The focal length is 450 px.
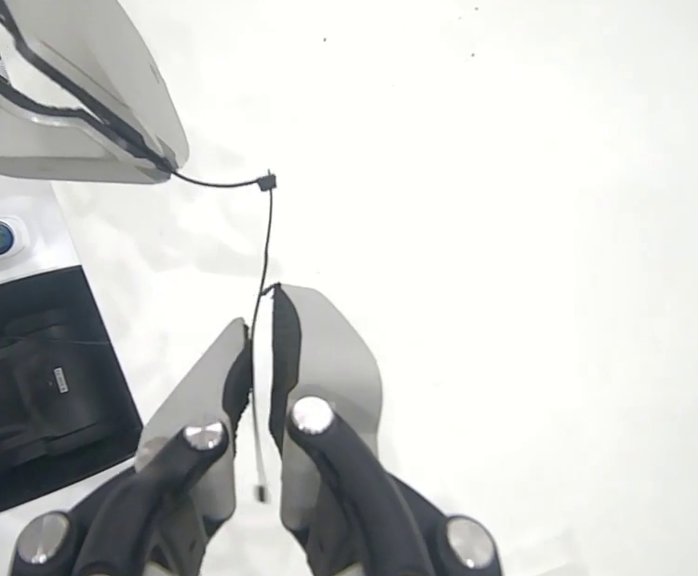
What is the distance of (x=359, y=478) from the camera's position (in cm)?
7.0

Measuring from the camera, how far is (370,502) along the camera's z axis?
2.63 inches

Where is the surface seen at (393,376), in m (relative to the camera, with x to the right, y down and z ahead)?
(0.025, 0.055, 0.268)

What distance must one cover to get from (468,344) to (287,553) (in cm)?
17.1

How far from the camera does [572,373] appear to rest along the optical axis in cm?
28.6

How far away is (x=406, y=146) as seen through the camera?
0.930 feet

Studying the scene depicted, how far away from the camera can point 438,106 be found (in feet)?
0.948

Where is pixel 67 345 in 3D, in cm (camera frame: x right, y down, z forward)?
(-46.5, 9.3, 61.2)

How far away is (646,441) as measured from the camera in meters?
0.289

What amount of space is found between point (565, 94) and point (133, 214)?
10.91 inches

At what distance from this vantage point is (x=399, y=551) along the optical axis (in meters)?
0.062

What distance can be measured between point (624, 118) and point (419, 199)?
5.19 inches

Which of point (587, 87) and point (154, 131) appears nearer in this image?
point (154, 131)

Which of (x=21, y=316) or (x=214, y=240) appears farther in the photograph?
(x=21, y=316)

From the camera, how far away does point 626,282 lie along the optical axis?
29.7 cm

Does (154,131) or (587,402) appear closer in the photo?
(154,131)

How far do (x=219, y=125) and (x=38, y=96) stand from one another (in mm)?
119

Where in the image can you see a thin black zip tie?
(268, 182)
